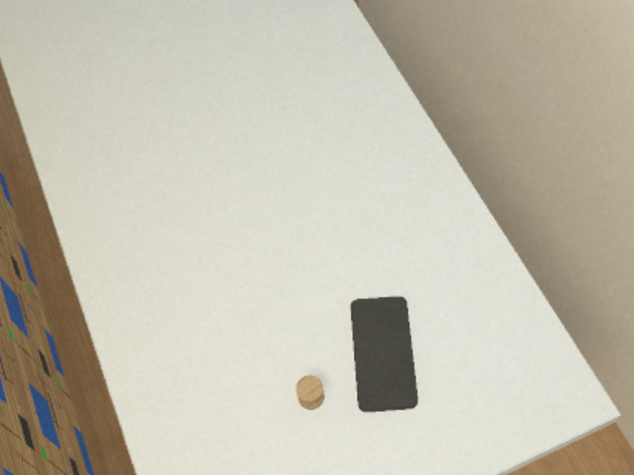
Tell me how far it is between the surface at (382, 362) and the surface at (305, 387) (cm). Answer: around 10.1 centimetres
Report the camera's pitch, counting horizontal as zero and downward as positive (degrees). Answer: around 58°
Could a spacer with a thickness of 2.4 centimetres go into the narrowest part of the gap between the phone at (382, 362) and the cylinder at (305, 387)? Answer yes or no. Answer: yes
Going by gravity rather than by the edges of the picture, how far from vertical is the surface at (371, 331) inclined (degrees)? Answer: around 90°
